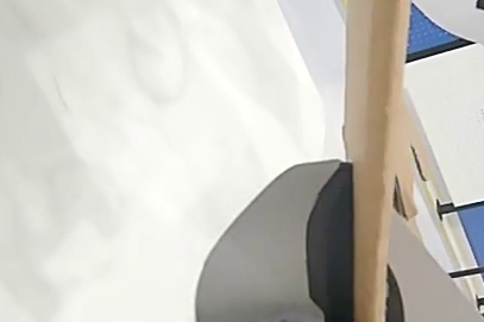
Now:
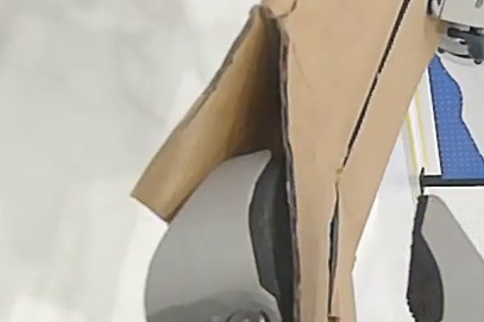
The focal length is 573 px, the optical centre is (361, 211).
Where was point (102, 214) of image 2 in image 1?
out of view
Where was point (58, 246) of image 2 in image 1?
out of view
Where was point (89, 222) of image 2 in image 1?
out of view
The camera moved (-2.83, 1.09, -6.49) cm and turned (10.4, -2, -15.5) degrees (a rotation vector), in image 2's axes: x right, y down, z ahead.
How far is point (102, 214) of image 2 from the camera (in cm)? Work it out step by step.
Same point in image 1: out of view, so can't triangulate
Estimated depth: about 27.1 cm
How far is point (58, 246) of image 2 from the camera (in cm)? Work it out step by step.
Same point in image 1: out of view, so can't triangulate
Estimated depth: about 24.4 cm
